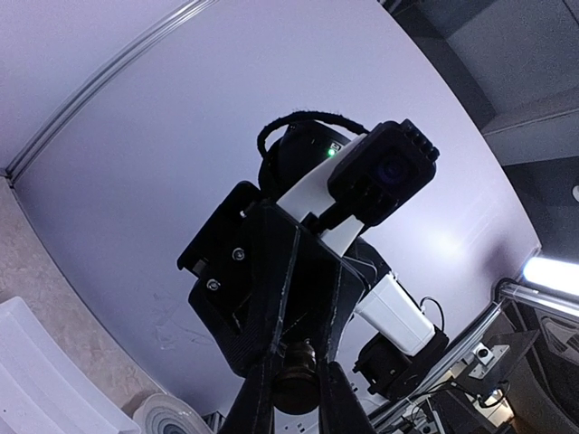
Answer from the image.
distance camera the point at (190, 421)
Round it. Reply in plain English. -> The point at (190, 421) is at a depth of 20 in.
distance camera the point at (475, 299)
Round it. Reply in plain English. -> The point at (475, 299) is at a depth of 28 in.
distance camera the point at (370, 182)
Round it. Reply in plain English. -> The point at (370, 182) is at a depth of 6 in.
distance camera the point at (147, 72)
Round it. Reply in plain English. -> The point at (147, 72) is at a depth of 23 in.
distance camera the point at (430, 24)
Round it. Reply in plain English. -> The point at (430, 24) is at a depth of 95 in.
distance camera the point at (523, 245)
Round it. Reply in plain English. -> The point at (523, 245) is at a depth of 28 in.
